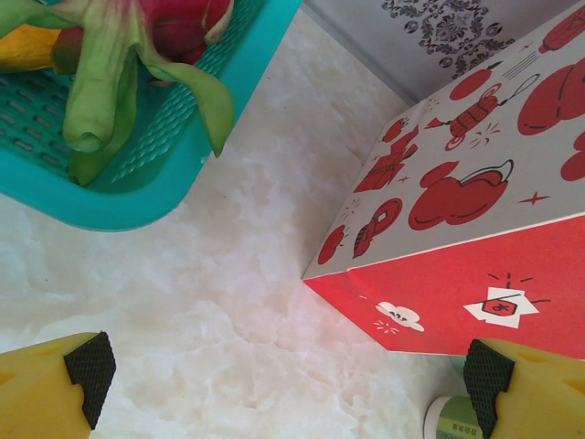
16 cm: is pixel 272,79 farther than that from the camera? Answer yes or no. yes
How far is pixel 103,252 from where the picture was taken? 22.0 cm
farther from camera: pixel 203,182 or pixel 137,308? pixel 203,182
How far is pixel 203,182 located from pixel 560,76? 22.9 cm
